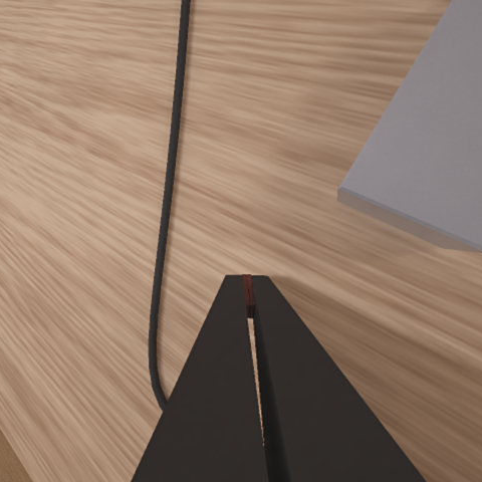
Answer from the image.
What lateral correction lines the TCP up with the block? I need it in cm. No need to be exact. Right by 5cm.
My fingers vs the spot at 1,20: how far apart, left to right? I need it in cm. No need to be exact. Left by 20cm.
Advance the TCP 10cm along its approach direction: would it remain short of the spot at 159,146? No.
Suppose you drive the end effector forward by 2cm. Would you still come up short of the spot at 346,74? Yes.
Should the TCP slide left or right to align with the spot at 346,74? Right.
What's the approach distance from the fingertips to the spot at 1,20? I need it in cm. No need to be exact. 19cm.
